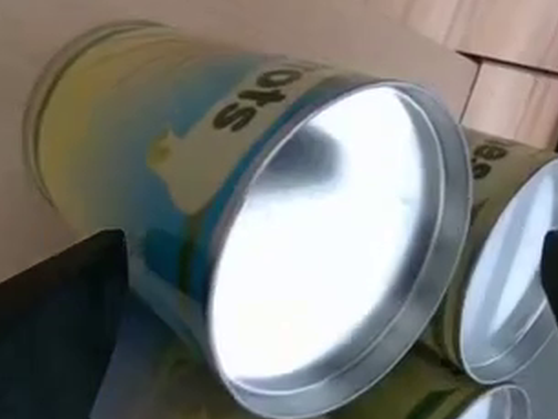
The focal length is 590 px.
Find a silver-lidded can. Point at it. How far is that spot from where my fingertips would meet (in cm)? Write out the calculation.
Where the fingertips would meet: at (346, 251), depth ≈ 10.9 cm
Silver-lidded can: at (535, 193), depth ≈ 17.3 cm
Forward = object depth - fingertip depth = 17.3 - 10.9 = 6.4 cm
Right of the fingertips ≈ 6.2 cm
Down from the fingertips ≈ -0.6 cm
Straight-line distance = sqrt(forward^2 + right^2 + down^2) = sqrt(6.4^2 + 6.2^2 + (-0.6)^2) = 8.9 cm
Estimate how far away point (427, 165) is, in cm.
13.3
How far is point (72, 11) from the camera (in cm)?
16.8
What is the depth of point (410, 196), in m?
0.133
